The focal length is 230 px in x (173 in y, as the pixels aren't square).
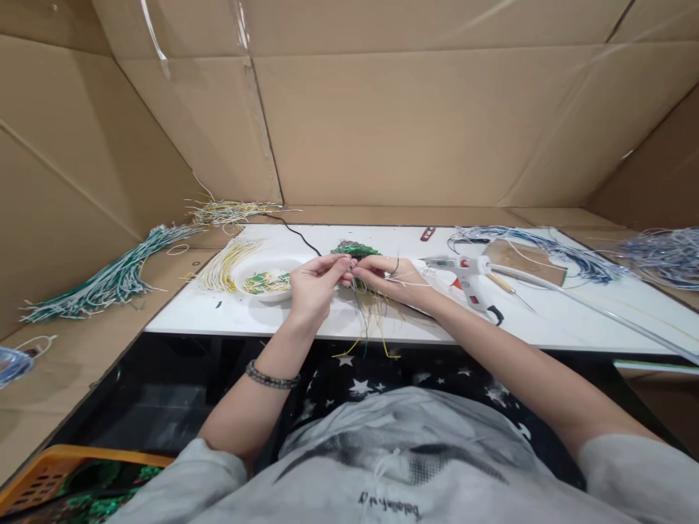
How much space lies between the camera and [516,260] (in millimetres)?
472

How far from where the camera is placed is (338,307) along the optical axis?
1.214 ft

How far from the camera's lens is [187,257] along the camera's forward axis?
0.469 m

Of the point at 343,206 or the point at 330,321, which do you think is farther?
the point at 343,206

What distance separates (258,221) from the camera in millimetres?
641

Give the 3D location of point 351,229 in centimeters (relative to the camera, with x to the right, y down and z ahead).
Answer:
(0.5, -11.6, 61.5)

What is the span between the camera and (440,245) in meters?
0.539

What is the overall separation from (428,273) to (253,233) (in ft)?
1.453

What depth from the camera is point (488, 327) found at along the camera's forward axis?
28.6 centimetres

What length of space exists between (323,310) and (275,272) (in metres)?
0.159

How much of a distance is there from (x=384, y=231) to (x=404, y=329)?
36.3cm

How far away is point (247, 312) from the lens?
35.4 centimetres

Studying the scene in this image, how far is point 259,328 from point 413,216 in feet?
1.903

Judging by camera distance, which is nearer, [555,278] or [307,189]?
[555,278]

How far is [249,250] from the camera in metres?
0.506

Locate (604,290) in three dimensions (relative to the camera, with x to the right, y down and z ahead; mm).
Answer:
(438, 63, 419)

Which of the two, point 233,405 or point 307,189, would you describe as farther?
point 307,189

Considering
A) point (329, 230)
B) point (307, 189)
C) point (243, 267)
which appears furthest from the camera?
point (307, 189)

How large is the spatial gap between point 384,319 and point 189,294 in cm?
32.9

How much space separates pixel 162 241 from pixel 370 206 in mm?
593

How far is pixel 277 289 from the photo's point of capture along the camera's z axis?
1.190 feet

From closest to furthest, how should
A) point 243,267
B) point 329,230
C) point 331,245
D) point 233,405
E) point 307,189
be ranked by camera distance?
1. point 233,405
2. point 243,267
3. point 331,245
4. point 329,230
5. point 307,189

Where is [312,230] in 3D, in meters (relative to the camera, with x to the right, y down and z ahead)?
(-0.101, -0.114, 0.607)
